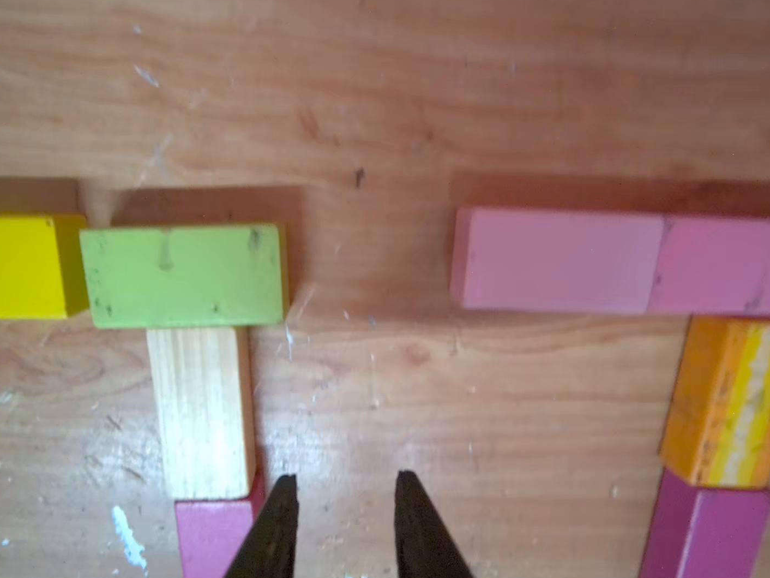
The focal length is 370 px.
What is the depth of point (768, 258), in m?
0.113
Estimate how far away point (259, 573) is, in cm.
6.4
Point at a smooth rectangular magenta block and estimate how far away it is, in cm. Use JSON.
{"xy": [710, 523], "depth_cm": 13.4}
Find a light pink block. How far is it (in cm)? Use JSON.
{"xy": [531, 260], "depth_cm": 11.5}
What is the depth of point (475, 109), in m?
0.121
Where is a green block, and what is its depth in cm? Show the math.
Location: (164, 275)
Opposite edges: (86, 280), (284, 273)
Span in pixels = √((284 − 86)² + (280 − 273)²) = 198 px
Real span ≈ 6.3 cm
Distance = focal length × real span ÷ span in pixels = 370 × 6.3 ÷ 198 = 11.8 cm
